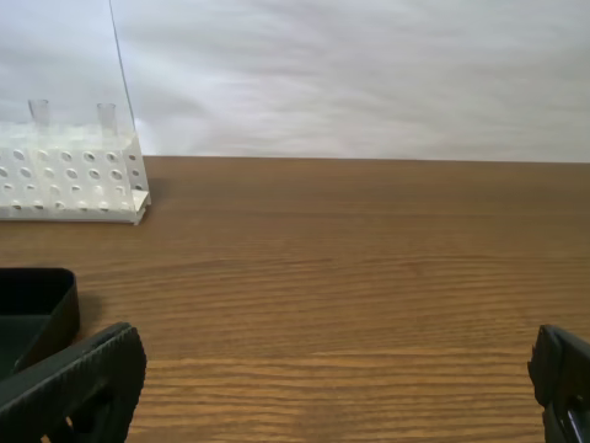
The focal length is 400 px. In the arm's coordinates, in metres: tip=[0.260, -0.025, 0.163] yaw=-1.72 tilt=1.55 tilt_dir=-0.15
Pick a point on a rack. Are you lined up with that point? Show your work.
Rack: pixel (46, 182)
Spot straight below the gripper: below the image
Error right in the image: about -0.304 m
Error up in the image: about 0.309 m
Image right, in the arm's axes = (cos(yaw), sin(yaw)) = (cos(-1.72), sin(-1.72)) = (-0.149, -0.989)
Image up, in the arm's axes = (-sin(yaw), cos(yaw)) = (0.989, -0.149)
Move = error right * image right + error up * image up = -0.304 * (-0.149, -0.989) + 0.309 * (0.989, -0.149) = (0.351, 0.255) m
New position = tip + move = (0.260, -0.025) + (0.351, 0.255) = (0.611, 0.230) m
Length of the move = sqrt(0.351^2 + 0.255^2) = 0.434 m
Lined up (within 0.02 m)? 0.434 >= 0.02, so no
